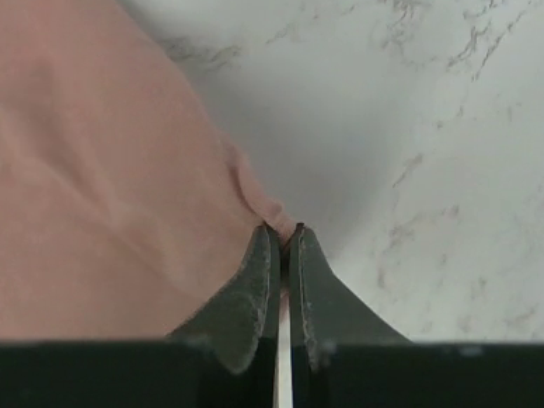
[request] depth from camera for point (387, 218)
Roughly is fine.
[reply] 26 cm
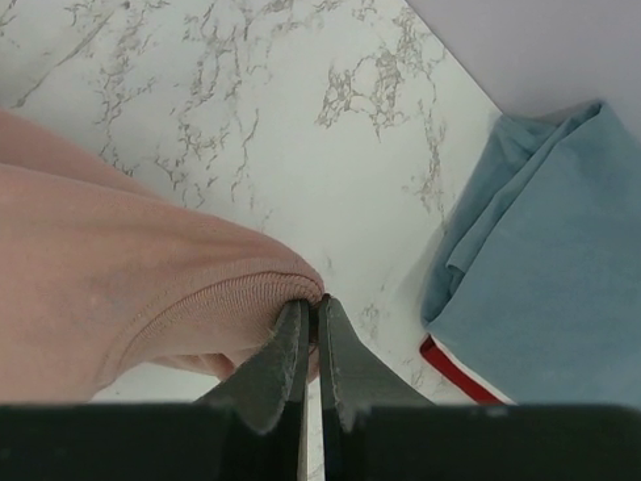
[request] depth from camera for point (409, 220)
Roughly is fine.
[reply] 42 cm
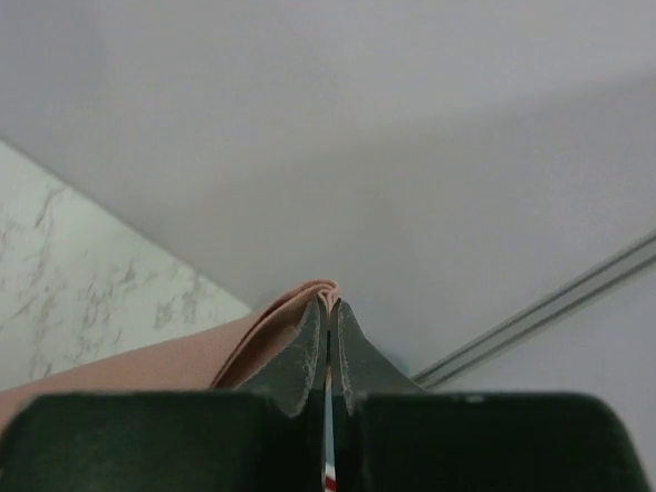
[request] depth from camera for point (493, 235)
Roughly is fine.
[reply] 59 cm
